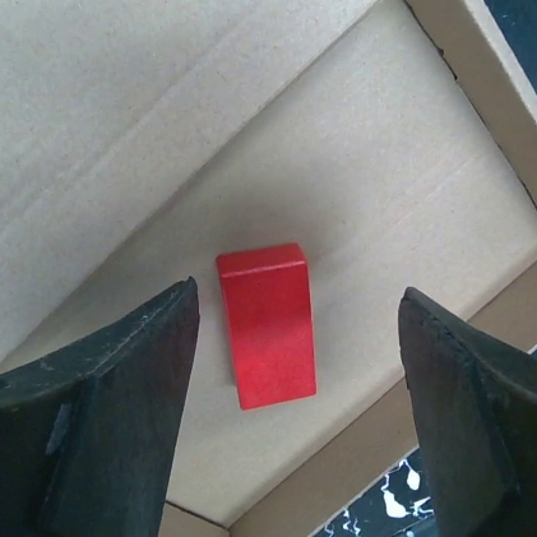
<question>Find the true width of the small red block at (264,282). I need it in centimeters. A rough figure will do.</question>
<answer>About 3 cm</answer>
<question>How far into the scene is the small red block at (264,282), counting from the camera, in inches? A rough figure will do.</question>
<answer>About 6 in</answer>
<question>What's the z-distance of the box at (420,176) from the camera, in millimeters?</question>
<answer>About 176 mm</answer>
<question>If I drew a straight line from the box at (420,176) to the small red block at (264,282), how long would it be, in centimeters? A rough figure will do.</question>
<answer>About 7 cm</answer>
